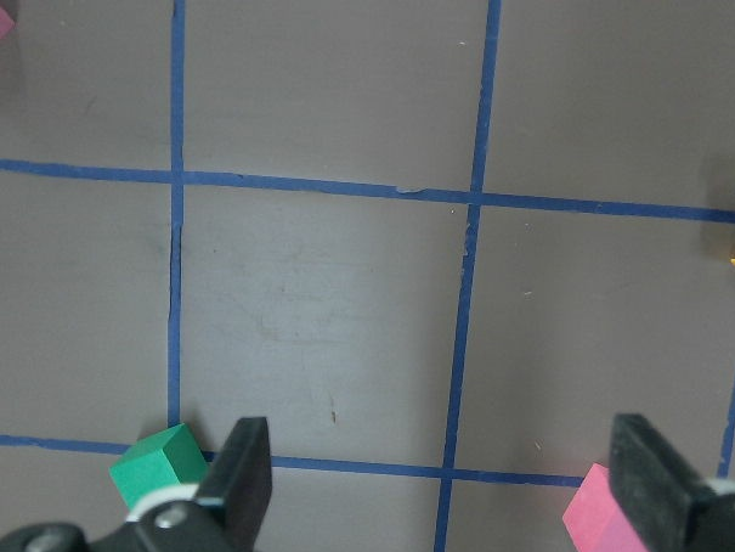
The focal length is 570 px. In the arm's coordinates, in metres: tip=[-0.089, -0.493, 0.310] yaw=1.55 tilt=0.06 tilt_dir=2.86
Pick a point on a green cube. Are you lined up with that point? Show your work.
Green cube: at (165, 458)
Where the gripper would land: (416, 279)
Error right in the picture ≈ -0.197 m
Error up in the picture ≈ -0.131 m
Picture right, in the arm's axes = (cos(yaw), sin(yaw)) = (cos(1.55), sin(1.55)) = (0.021, 1.000)
Picture up, in the arm's axes = (-sin(yaw), cos(yaw)) = (-1.000, 0.021)
Move = error right * picture right + error up * picture up = -0.197 * (0.021, 1.000) + (-0.131) * (-1.000, 0.021) = (0.127, -0.200) m
New position = tip + move = (-0.089, -0.493) + (0.127, -0.200) = (0.038, -0.693) m
Length of the move = sqrt(0.127^2 + (-0.200)^2) = 0.237 m
Lined up (within 0.02 m)? 0.237 >= 0.02, so no
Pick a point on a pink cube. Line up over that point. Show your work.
Pink cube: at (605, 540)
Where the gripper would land: (416, 279)
Error right in the picture ≈ 0.144 m
Error up in the picture ≈ -0.198 m
Picture right, in the arm's axes = (cos(yaw), sin(yaw)) = (cos(1.55), sin(1.55)) = (0.021, 1.000)
Picture up, in the arm's axes = (-sin(yaw), cos(yaw)) = (-1.000, 0.021)
Move = error right * picture right + error up * picture up = 0.144 * (0.021, 1.000) + (-0.198) * (-1.000, 0.021) = (0.201, 0.140) m
New position = tip + move = (-0.089, -0.493) + (0.201, 0.140) = (0.112, -0.353) m
Length of the move = sqrt(0.201^2 + 0.140^2) = 0.245 m
Lined up to begin with (within 0.02 m)? 0.245 >= 0.02, so no
